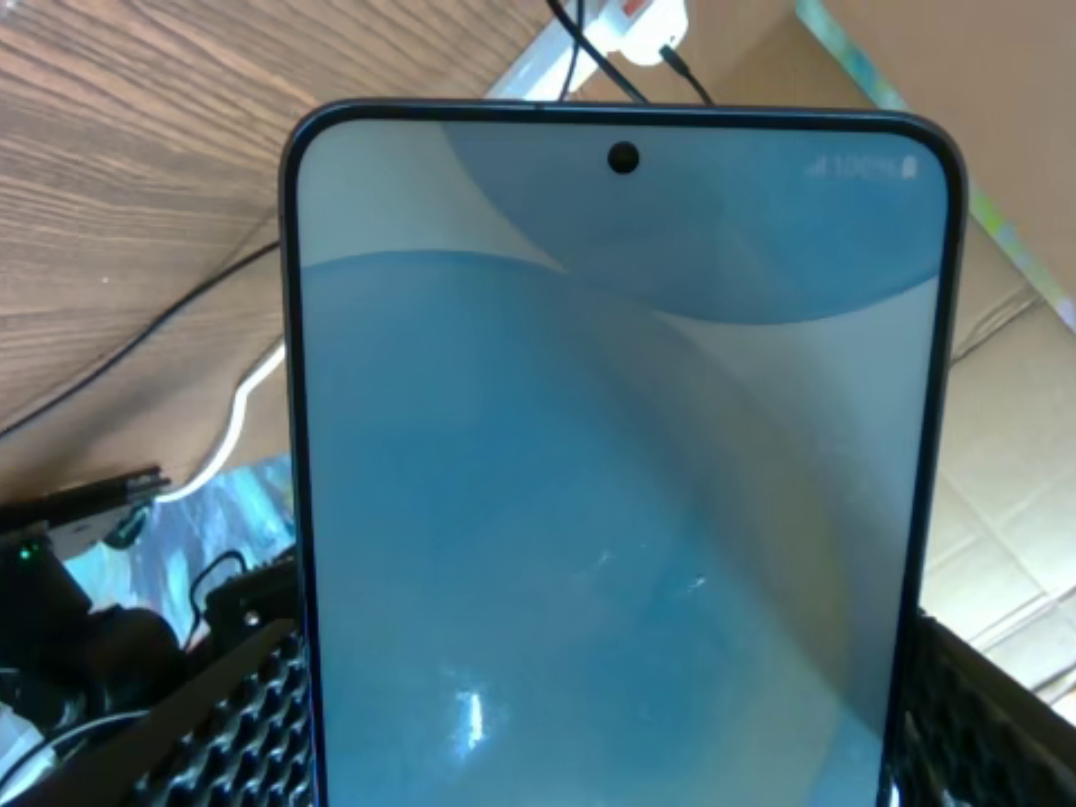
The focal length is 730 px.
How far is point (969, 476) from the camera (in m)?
0.890
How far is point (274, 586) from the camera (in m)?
0.382
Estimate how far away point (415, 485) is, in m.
0.085
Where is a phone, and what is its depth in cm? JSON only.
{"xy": [622, 292], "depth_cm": 7.9}
